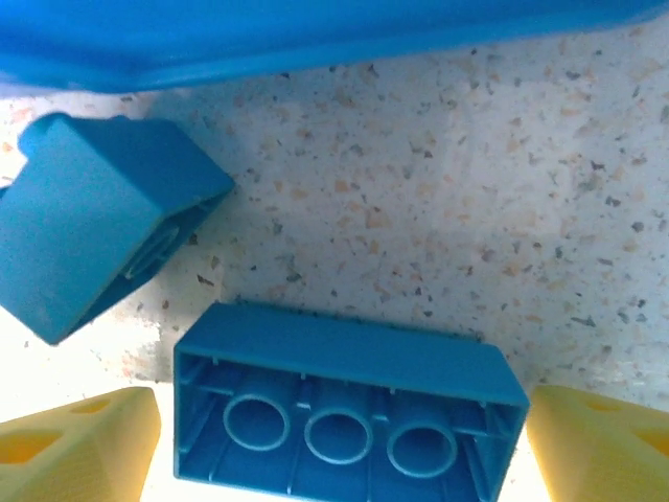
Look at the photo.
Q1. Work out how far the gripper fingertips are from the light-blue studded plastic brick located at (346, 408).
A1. Around 0.7 in, I'd say.

